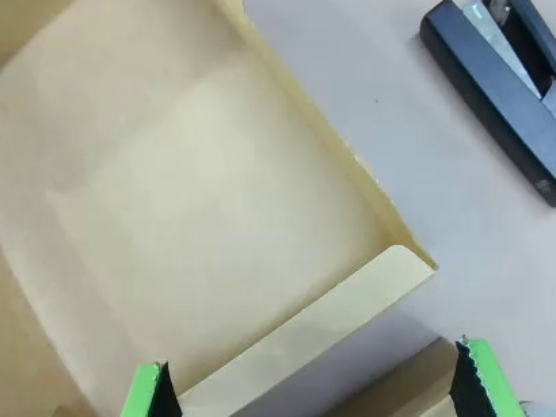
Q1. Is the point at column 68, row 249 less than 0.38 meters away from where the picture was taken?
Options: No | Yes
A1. Yes

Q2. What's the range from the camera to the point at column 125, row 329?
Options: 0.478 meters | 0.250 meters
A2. 0.250 meters

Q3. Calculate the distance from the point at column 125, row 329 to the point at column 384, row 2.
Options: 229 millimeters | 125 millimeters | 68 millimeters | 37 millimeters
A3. 229 millimeters

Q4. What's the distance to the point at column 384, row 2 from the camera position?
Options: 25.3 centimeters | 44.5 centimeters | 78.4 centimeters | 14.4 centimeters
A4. 25.3 centimeters

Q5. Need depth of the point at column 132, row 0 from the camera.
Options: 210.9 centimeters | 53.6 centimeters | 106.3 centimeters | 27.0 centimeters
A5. 27.0 centimeters

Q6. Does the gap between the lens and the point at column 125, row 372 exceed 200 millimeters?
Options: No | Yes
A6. Yes

